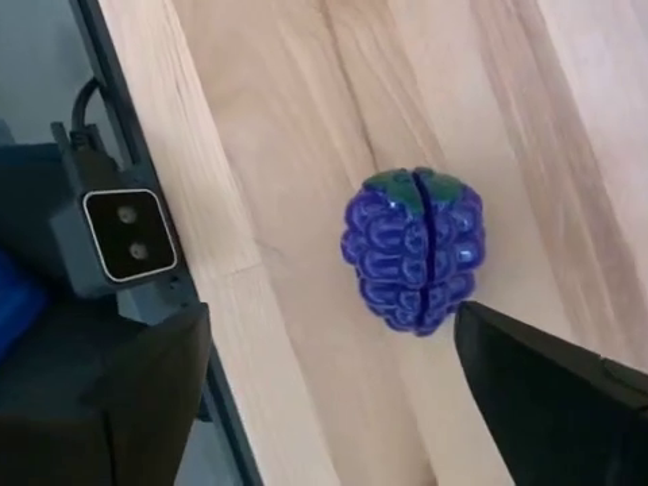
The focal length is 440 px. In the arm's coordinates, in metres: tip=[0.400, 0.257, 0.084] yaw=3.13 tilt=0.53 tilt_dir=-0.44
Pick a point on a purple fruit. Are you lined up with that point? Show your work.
Purple fruit: pixel (415, 234)
Spot straight below the gripper: (380, 285)
Offset right in the picture ≈ 0.012 m
Offset up in the picture ≈ 0.018 m
Picture right, in the arm's axes = (cos(yaw), sin(yaw)) = (cos(3.13), sin(3.13)) = (-1.000, 0.012)
Picture up, in the arm's axes = (-sin(yaw), cos(yaw)) = (-0.012, -1.000)
Move = offset right × picture right + offset up × picture up = 0.012 × (-1.000, 0.012) + 0.018 × (-0.012, -1.000) = (-0.012, -0.018) m
Goal = tip + move = (0.400, 0.257) + (-0.012, -0.018) = (0.388, 0.239) m
Length of the move = √((-0.012)² + (-0.018)²) = 0.022 m
Lined up (within 0.02 m)? 0.022 ≥ 0.02, so no
